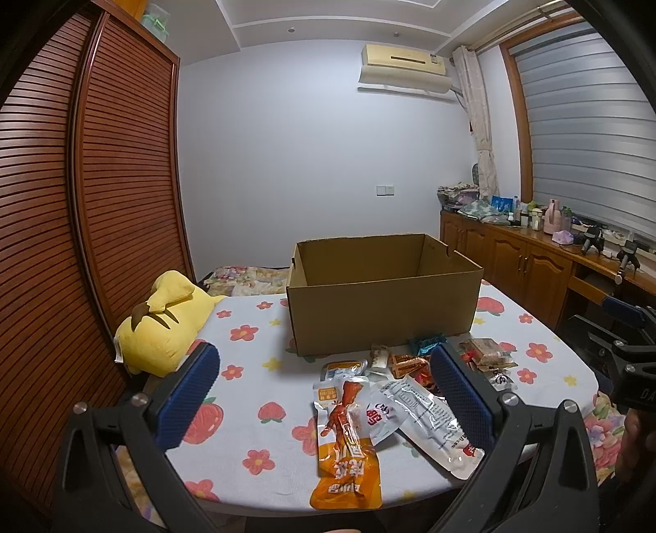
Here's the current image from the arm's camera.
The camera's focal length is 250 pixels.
> Tell me the distance between the camera and the spot at pixel 355,286. Reply in plain English.
The camera's distance to the spot at pixel 355,286 comes out to 0.333 meters.
> How far would I have to move to get from the spot at pixel 174,357 to the spot at pixel 536,329 in a straight line? Reply in plain English.
The straight-line distance between the spot at pixel 174,357 and the spot at pixel 536,329 is 0.826 meters.
> Report the depth value at the spot at pixel 436,279. Reply in plain English.
The distance between the lens and the spot at pixel 436,279 is 0.338 meters.
